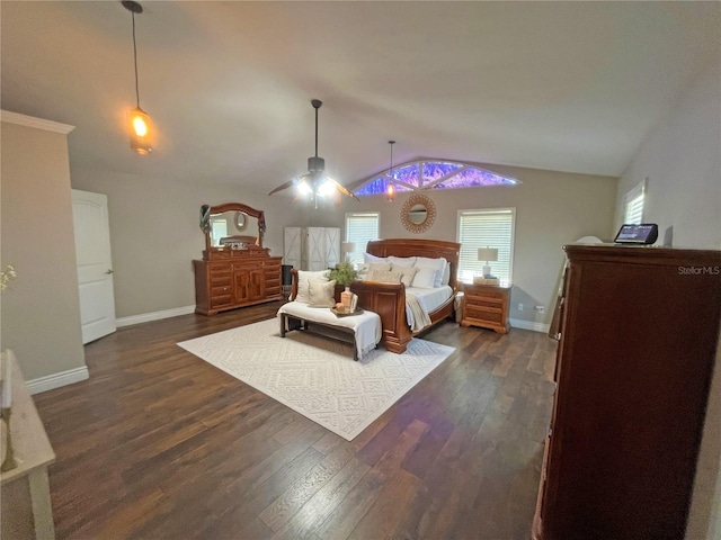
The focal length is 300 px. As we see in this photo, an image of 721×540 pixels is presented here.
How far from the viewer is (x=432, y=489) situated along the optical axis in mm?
1773

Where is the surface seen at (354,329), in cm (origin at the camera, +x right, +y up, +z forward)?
(-7, -70, 349)

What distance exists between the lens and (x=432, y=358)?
3.67 m

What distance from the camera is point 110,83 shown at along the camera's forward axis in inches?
110

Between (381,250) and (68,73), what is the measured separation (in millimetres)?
4848

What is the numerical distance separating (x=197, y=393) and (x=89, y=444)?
31.6 inches

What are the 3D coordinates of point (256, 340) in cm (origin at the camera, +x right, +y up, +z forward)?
(-146, -99, 417)

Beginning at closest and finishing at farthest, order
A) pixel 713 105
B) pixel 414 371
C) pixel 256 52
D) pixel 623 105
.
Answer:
1. pixel 713 105
2. pixel 623 105
3. pixel 256 52
4. pixel 414 371

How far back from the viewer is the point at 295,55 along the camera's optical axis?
7.51 ft

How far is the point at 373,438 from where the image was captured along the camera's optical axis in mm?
2221

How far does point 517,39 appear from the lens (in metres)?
1.49

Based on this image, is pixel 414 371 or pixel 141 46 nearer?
pixel 141 46

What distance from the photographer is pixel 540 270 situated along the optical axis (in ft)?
15.8

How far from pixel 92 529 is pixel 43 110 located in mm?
3729

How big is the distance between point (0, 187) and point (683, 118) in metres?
4.94

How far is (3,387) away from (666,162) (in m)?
3.97

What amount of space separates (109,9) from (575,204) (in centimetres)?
555

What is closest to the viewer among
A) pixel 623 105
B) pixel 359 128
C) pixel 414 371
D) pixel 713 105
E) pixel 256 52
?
pixel 713 105

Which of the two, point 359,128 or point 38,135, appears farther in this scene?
point 359,128

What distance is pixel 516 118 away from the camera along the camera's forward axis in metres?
2.51

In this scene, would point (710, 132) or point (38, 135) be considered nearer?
point (710, 132)

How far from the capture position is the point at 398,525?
1544mm

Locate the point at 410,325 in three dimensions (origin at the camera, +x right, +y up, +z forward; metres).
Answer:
(0.66, -0.73, 3.91)
